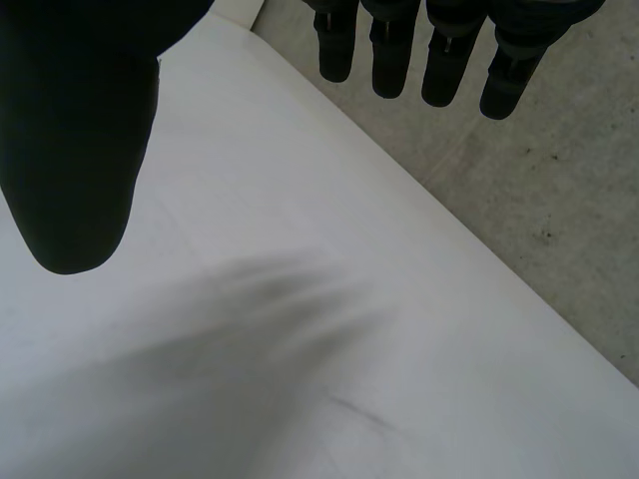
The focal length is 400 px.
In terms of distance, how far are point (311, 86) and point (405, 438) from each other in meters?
0.74

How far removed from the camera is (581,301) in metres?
0.58

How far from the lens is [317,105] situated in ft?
2.33

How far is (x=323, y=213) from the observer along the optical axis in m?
0.38

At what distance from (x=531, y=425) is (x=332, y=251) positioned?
209 millimetres

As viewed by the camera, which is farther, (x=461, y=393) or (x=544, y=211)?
(x=544, y=211)

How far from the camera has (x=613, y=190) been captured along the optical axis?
548mm

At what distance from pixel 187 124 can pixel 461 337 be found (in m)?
0.32

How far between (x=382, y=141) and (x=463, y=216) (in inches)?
8.31

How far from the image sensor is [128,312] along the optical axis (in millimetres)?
184

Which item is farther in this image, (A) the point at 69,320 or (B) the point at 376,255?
(B) the point at 376,255

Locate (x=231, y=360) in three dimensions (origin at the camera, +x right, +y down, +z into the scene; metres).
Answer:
(-0.043, 0.062, 0.197)

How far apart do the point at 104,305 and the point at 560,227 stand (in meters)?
0.62

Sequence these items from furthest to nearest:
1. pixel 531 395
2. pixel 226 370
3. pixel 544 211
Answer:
pixel 544 211 → pixel 531 395 → pixel 226 370

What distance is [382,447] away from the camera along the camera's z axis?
210mm

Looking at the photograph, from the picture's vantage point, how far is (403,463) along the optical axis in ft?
0.69

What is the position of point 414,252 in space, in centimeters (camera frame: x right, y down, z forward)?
(10.9, 1.8, 43.6)

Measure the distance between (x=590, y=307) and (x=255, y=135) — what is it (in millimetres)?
538

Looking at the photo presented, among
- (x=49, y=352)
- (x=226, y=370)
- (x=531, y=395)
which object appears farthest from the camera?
(x=531, y=395)

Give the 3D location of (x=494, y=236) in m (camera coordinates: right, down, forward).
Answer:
(0.296, -0.001, 0.649)

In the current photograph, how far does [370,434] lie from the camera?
0.21 metres

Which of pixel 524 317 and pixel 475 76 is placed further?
pixel 475 76

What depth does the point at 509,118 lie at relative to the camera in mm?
621
